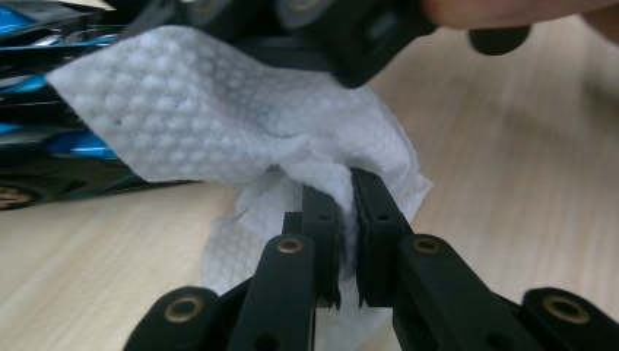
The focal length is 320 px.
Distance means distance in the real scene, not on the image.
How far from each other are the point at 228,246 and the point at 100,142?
0.05 meters

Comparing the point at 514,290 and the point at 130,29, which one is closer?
the point at 130,29

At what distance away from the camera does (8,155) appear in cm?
8.3

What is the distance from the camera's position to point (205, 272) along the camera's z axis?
0.10 meters

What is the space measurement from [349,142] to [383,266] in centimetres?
3.1

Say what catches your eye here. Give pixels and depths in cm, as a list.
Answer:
- white dimpled wipe (219, 117): 6.3 cm

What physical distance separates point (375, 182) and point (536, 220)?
0.09 m

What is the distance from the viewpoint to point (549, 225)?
130 millimetres

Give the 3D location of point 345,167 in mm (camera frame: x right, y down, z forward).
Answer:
(9, -2, 83)

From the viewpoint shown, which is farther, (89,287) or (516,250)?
(516,250)

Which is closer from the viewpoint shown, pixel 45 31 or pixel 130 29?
pixel 130 29

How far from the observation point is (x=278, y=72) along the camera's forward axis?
70 millimetres

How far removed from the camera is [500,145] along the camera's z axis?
0.14 metres

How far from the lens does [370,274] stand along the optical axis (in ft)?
0.22

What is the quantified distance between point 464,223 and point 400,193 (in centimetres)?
3.9

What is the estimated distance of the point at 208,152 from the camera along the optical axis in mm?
67

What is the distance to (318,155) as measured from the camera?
0.262 feet

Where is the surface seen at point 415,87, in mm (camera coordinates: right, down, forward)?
(50, -42, 151)
